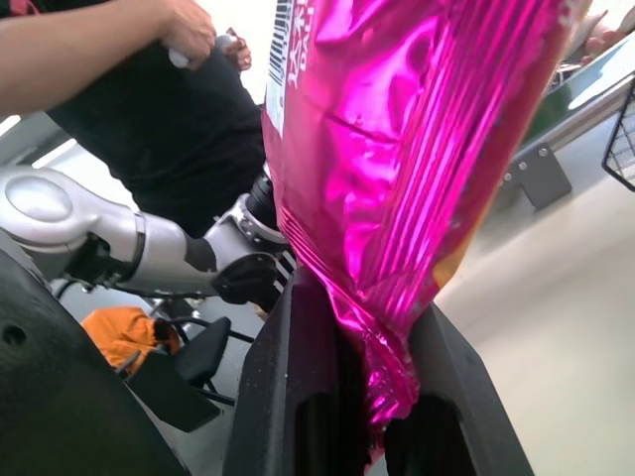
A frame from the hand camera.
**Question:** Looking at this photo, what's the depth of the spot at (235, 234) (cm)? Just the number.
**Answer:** 40.3

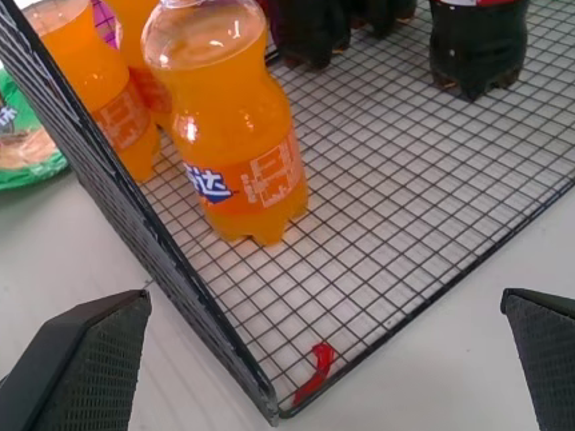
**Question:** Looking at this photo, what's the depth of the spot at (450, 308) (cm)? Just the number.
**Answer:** 25.2

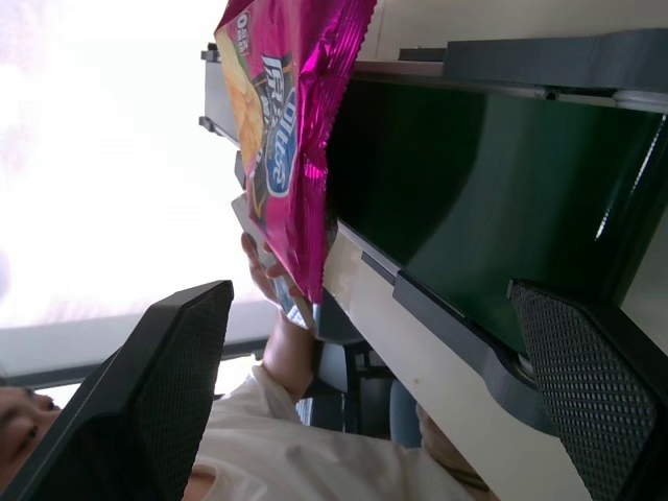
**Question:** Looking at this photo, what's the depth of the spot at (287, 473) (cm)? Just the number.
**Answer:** 48.4

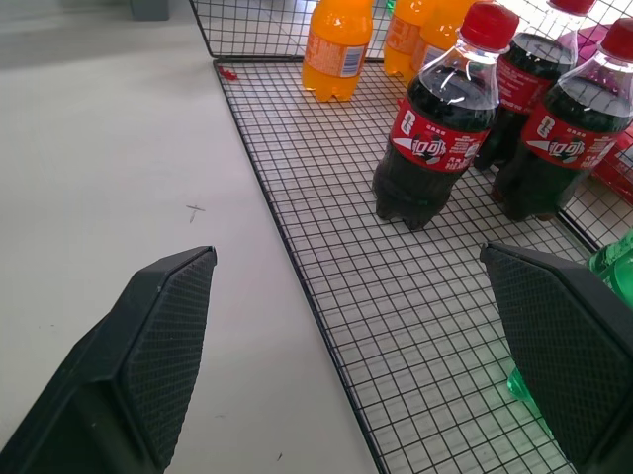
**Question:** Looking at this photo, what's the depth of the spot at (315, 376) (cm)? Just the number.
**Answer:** 22.3

